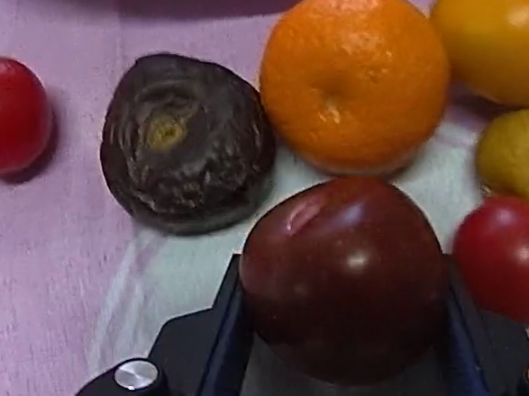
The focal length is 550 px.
[request] Determine the physical width of the dark plum. [centimeters] Just the number.
[reply] 3.7
[request] Give me the range from the camera to the dark plum. [centimeters] Just the number.
[reply] 9.1
